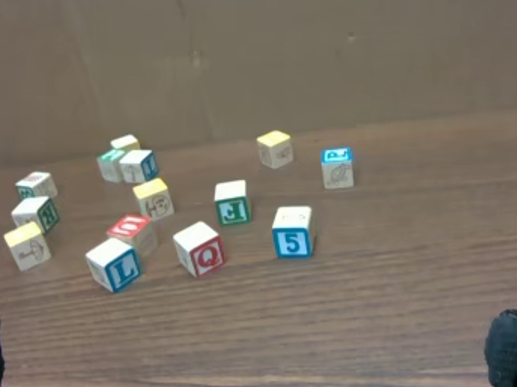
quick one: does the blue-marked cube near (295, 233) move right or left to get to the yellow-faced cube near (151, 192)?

left

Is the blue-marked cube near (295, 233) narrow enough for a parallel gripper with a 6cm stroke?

yep

